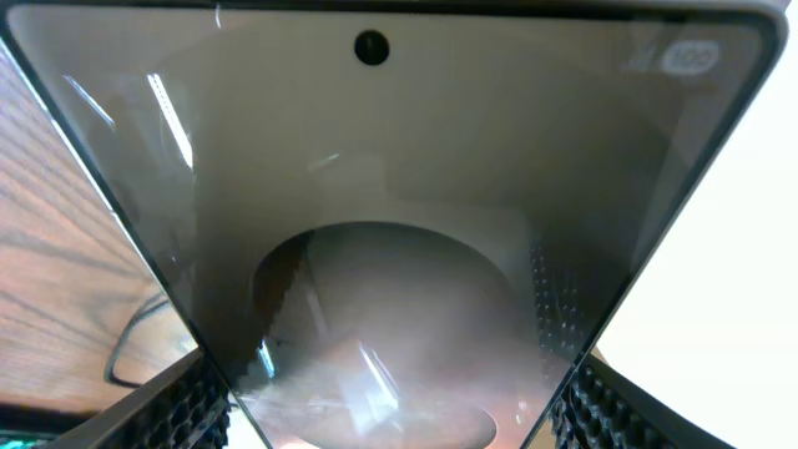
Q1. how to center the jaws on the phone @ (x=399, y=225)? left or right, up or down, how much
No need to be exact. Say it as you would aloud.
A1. zero centimetres right, four centimetres up

